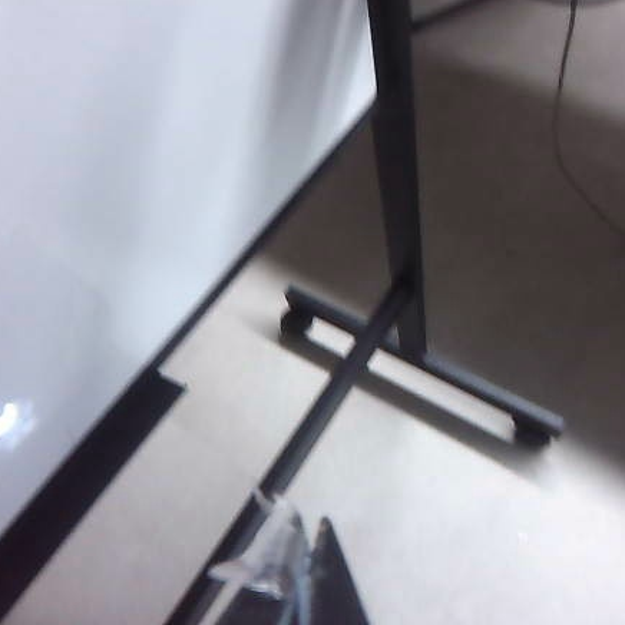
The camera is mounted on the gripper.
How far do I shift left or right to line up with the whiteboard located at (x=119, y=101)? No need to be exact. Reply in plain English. Relative to the jaws, the side-to-side position of the whiteboard located at (x=119, y=101) is 5 in left.
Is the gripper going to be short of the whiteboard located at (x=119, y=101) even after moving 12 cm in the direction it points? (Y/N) Y
